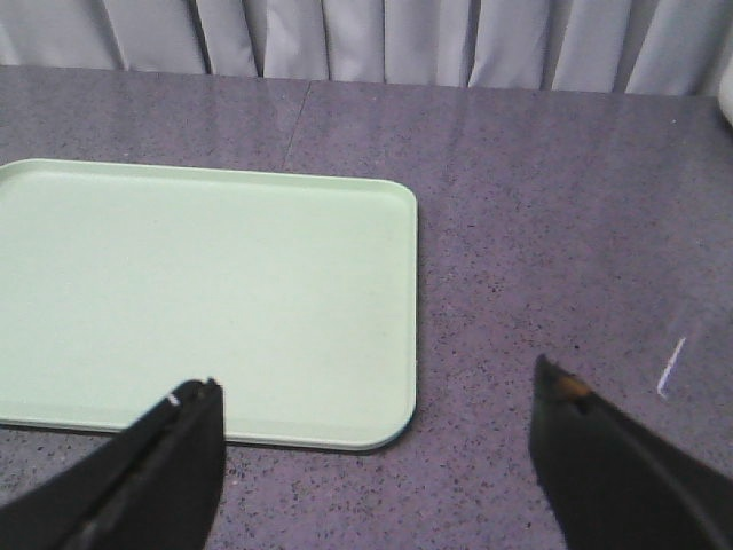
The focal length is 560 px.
the light-green tray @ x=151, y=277 lateral offset relative to the gripper (centimetres) = left 16.0
fingertips to the light-green tray along approach axis (centimetres) = 28.6
